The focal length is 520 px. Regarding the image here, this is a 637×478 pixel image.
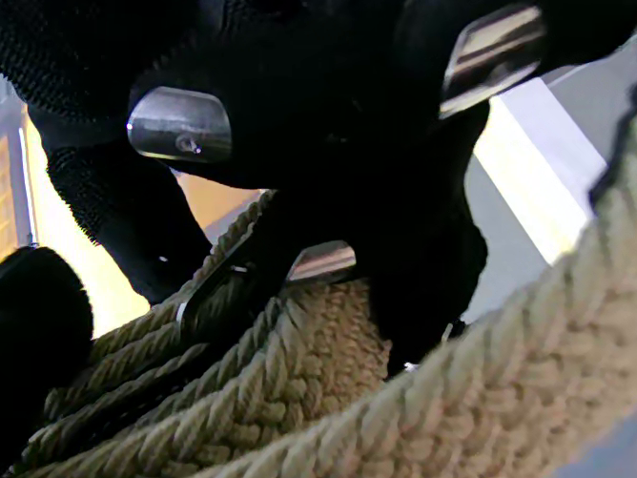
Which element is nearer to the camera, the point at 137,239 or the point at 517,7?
the point at 517,7

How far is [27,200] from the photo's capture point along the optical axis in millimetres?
696

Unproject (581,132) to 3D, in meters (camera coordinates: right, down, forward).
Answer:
(0.197, -0.079, 0.421)

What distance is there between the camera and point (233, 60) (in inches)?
2.78

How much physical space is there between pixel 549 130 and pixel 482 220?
8.5 centimetres

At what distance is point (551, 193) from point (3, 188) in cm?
71.4

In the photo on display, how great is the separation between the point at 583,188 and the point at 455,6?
1.296 feet

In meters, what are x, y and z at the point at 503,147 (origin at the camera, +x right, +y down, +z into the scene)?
(0.145, -0.071, 0.439)

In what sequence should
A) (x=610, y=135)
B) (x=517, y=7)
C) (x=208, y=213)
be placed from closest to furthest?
(x=517, y=7)
(x=610, y=135)
(x=208, y=213)

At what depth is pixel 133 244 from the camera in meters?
0.12

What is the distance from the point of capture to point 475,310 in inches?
16.13

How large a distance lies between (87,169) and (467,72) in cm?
9.5

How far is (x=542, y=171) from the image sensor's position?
0.42m

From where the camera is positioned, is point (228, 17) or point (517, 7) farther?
point (228, 17)

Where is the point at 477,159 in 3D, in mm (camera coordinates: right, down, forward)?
(127, -62, 445)

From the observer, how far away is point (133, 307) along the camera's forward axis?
0.55m

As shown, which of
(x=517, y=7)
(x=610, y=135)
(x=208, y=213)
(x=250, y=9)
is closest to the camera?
(x=517, y=7)

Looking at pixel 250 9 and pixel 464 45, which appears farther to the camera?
pixel 250 9

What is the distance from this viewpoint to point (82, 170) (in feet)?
0.40

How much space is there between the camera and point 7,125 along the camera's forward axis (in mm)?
780

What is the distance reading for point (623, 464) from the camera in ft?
1.11

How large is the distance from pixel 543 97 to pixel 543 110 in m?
0.01
